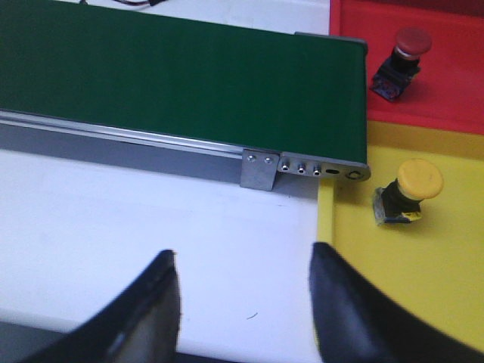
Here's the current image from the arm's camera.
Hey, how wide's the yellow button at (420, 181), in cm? Somewhere near 3.6 centimetres.
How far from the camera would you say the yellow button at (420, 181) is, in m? That's 0.312 metres.
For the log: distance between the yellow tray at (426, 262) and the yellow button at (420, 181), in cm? Somewhere around 9.1 centimetres.
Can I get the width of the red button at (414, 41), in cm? Around 3.5 centimetres across.
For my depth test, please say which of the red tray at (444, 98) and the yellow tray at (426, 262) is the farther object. The farther one is the red tray.
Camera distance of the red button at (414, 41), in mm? Around 390 millimetres.
